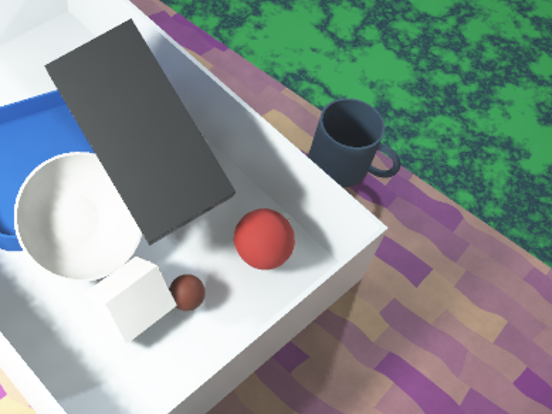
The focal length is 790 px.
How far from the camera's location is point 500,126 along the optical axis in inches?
81.57

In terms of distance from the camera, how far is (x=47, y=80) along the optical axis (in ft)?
3.556

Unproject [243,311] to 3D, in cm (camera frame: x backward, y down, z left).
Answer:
(-93.6, 12.4, 3.9)

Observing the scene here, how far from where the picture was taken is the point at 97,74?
86.0cm

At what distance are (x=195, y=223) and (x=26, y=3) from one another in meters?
0.408

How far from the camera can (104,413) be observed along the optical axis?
0.844 meters

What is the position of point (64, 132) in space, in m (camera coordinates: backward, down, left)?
(-1.035, -0.100, 0.283)

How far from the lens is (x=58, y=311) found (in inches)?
35.39

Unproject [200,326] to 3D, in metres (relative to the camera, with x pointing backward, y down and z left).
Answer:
(-0.917, 0.140, 0.088)

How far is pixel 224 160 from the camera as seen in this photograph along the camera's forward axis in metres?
1.053

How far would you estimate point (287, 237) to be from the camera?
3.043 feet

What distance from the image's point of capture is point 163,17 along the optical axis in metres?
1.188

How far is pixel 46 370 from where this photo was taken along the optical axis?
85.8 cm
